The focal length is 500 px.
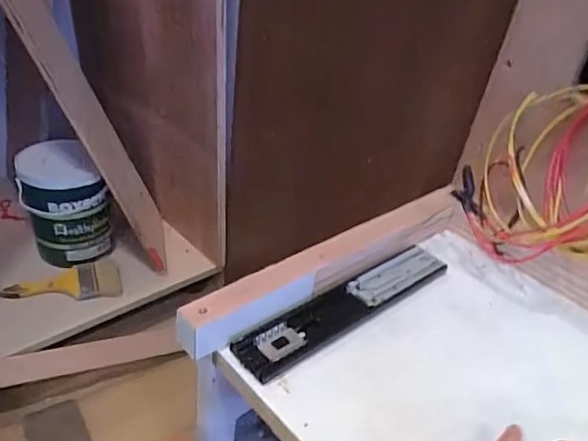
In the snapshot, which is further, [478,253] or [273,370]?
[478,253]

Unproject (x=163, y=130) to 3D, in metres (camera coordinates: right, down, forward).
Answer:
(-0.304, -0.206, 1.157)

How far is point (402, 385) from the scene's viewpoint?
0.398m

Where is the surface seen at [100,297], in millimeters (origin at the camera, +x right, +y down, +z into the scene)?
(-397, 160, 988)

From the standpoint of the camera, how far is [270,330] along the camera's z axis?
1.363ft

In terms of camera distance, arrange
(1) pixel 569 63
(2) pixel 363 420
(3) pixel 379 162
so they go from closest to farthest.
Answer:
(2) pixel 363 420, (1) pixel 569 63, (3) pixel 379 162

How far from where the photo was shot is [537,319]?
48.2 centimetres

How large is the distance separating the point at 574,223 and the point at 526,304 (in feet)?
0.340

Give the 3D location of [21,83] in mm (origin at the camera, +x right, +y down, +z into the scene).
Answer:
(-588, -293, 1070)

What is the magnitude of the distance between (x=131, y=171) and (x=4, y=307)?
14.76 inches

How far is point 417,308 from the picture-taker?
1.554ft

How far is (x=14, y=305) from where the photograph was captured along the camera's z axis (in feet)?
3.172

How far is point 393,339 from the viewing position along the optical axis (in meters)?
0.436

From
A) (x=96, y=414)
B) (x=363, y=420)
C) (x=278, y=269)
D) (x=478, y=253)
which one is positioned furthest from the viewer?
(x=96, y=414)

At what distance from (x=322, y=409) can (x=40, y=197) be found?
825 mm

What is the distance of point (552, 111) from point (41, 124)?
1048 millimetres

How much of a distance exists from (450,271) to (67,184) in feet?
2.589

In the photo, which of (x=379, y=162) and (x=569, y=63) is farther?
(x=379, y=162)

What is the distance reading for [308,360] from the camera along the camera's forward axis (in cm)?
40.3

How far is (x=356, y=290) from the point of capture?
48.2 centimetres

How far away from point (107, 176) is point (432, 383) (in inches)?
31.65

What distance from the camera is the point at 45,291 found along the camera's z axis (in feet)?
3.229

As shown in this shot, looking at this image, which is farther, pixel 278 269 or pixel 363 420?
pixel 278 269
